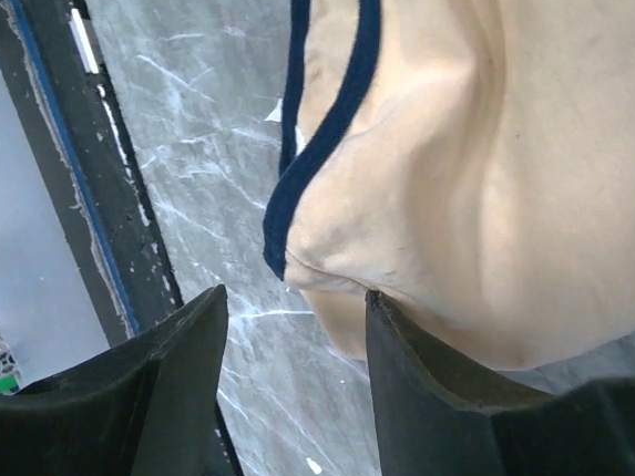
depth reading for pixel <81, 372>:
8 cm.
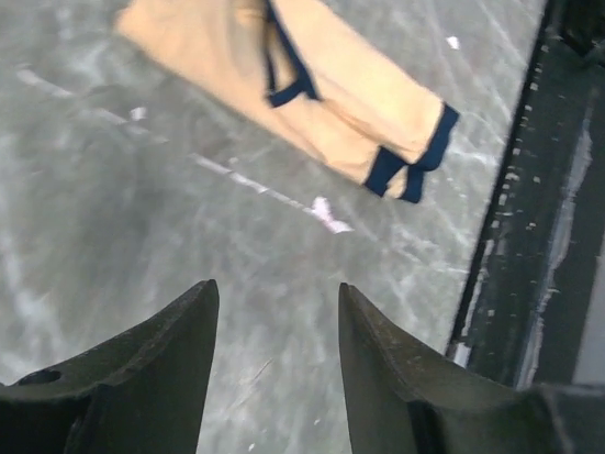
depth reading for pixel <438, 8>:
37 cm.
